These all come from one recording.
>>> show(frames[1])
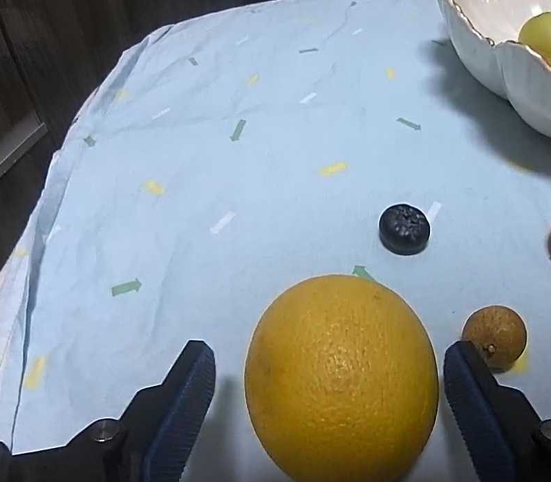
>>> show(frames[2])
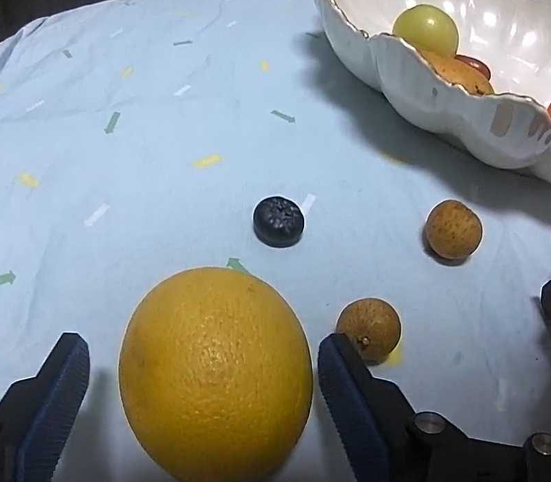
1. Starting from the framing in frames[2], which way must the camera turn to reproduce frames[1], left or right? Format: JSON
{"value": "left"}
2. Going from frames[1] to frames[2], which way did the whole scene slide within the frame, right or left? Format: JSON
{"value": "left"}
